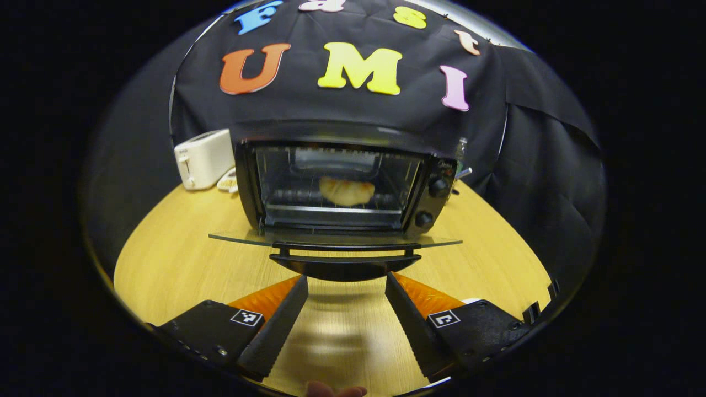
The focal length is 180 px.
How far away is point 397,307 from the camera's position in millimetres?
105

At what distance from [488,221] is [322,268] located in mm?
457

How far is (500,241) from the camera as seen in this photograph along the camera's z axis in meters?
0.300

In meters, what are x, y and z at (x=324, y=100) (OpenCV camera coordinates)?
(-0.102, -0.433, 0.542)

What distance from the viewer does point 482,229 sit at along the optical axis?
338 mm

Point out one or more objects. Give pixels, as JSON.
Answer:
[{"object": "white toaster", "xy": [203, 159]}]

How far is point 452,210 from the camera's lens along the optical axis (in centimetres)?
39.8

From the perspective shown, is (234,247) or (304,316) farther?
(234,247)

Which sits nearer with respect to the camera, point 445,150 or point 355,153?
point 355,153

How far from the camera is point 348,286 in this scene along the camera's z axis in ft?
0.703

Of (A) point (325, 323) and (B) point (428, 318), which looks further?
(A) point (325, 323)

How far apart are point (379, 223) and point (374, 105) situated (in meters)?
0.543

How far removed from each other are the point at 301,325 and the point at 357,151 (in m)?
0.251

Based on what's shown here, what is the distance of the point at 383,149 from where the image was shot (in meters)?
0.208

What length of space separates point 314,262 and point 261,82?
723 mm

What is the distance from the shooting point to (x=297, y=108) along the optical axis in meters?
0.543

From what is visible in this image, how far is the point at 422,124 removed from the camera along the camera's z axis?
62.0cm

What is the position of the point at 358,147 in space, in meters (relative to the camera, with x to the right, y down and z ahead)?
(0.008, -0.076, 0.202)
